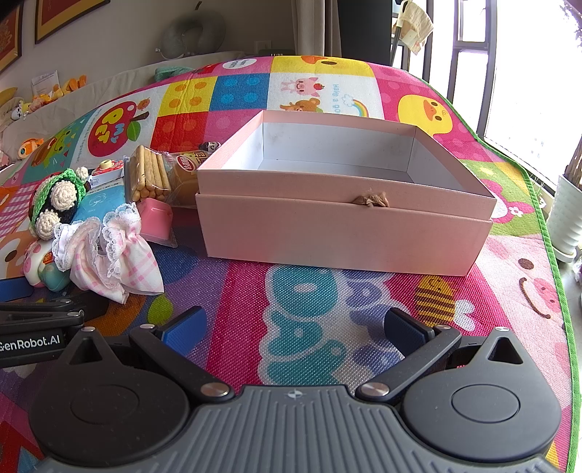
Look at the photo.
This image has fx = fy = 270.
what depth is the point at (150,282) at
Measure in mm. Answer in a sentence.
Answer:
In camera coordinates, the point at (150,282) has a depth of 154 millimeters.
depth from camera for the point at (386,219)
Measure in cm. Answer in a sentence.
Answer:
The point at (386,219) appears at a camera distance of 15.6 centimeters.
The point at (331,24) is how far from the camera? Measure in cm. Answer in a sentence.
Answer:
From the lens, the point at (331,24) is about 62.5 centimeters away.
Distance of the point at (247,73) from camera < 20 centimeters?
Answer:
No.
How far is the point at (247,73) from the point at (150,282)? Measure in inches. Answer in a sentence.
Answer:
The straight-line distance between the point at (247,73) and the point at (150,282) is 17.5 inches.
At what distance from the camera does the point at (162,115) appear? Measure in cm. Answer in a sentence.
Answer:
The camera is separated from the point at (162,115) by 40.3 centimeters.
